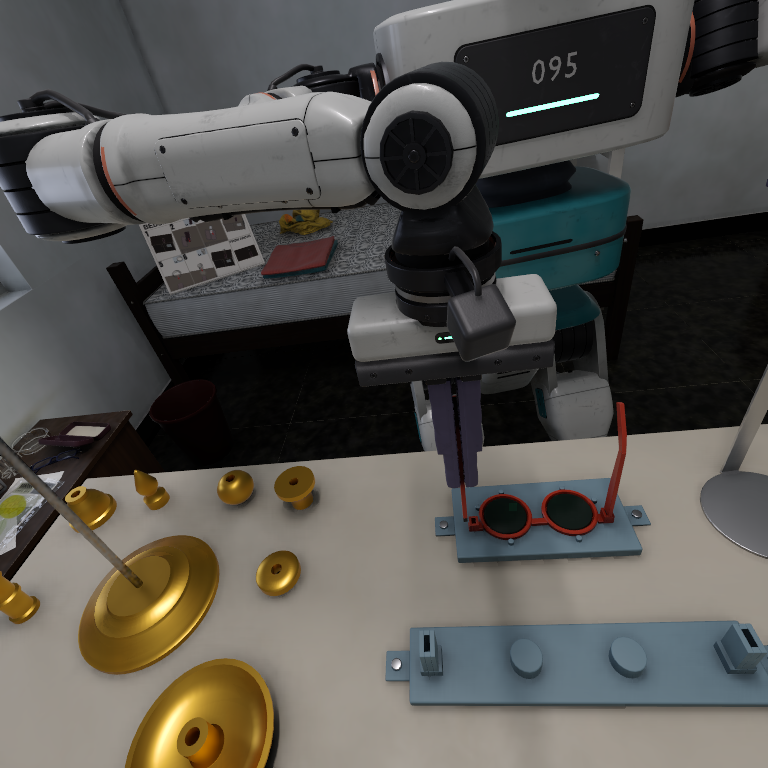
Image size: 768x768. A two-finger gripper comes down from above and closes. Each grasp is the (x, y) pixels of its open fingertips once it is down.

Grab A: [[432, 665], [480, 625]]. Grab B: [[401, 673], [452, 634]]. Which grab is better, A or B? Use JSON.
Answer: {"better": "B", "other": "finger_hits_object"}

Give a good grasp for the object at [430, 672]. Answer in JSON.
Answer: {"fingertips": [[410, 658], [451, 659]]}

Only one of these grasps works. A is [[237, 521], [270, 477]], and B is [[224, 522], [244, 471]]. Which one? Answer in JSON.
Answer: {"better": "B", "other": "slips"}

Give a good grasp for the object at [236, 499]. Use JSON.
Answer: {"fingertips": [[215, 508], [262, 480]]}

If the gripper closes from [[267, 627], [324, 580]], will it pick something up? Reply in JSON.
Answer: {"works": false, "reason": "misses"}

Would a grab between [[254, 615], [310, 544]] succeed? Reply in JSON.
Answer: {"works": true}

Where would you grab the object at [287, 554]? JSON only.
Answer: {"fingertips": [[251, 596], [307, 555]]}

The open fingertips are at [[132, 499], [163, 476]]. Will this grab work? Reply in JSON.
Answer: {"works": true}

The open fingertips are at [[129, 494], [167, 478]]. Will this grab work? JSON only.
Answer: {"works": true}

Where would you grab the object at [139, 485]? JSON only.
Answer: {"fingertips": [[123, 505], [173, 472]]}

